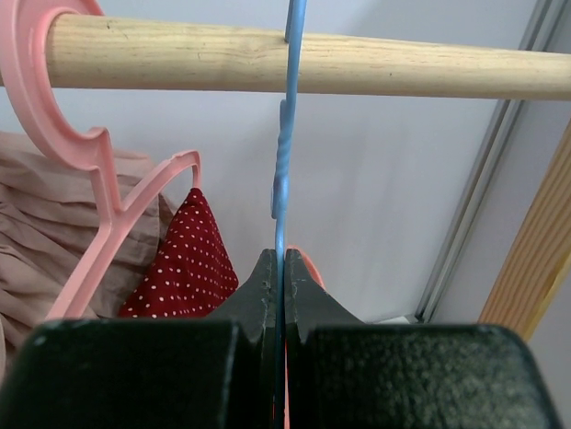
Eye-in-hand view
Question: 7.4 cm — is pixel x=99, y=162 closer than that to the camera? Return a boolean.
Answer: False

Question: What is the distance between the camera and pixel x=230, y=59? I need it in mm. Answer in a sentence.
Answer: Pixel x=230, y=59 is at a depth of 157 mm.

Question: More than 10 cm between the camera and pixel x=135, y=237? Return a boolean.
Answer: True

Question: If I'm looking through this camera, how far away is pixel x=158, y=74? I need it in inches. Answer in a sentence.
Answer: The depth of pixel x=158, y=74 is 6.0 in.

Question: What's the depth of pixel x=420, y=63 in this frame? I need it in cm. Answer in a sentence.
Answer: From where the picture was taken, pixel x=420, y=63 is about 18.7 cm away.

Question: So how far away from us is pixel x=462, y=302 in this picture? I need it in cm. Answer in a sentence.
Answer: The range from the camera to pixel x=462, y=302 is 73.7 cm.

